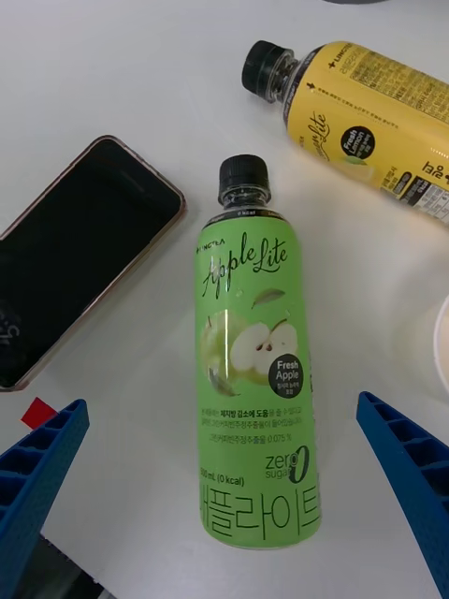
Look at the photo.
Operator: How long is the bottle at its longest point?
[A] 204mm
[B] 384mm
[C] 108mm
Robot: [A]
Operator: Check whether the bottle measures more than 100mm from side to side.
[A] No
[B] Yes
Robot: [A]
